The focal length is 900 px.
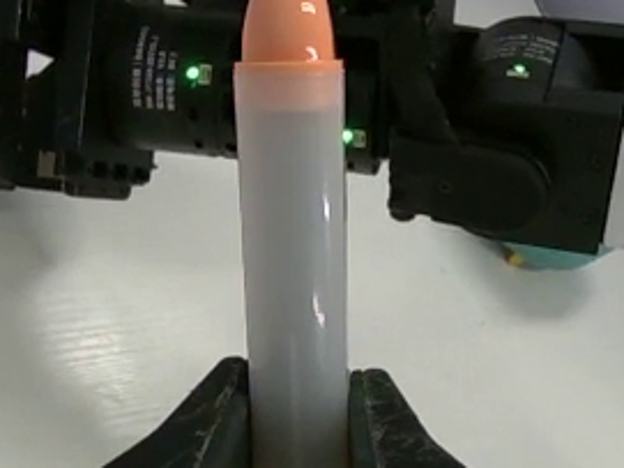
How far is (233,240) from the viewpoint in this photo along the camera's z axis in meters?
0.50

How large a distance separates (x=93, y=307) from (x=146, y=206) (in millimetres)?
72

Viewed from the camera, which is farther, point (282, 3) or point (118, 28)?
point (118, 28)

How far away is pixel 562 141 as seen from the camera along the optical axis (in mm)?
293

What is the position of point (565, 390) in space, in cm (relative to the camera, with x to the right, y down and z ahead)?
(17.8, 11.0, 62.1)

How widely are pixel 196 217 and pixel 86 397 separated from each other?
0.13 m

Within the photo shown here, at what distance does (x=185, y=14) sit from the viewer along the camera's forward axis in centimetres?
33.5

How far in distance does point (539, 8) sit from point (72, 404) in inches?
27.00

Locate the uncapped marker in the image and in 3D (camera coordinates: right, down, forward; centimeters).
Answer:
(291, 178), at (-0.3, -0.7, 11.7)

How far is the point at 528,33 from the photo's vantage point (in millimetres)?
324

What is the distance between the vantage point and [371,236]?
576 mm

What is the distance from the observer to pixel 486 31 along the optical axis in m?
0.33

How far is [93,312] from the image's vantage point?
426 millimetres

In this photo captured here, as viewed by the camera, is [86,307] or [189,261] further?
[189,261]

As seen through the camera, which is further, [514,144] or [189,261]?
[189,261]

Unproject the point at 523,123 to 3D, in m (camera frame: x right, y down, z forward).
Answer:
(0.070, -0.036, 0.296)

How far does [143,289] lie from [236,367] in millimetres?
321

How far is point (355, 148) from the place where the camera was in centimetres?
31.7
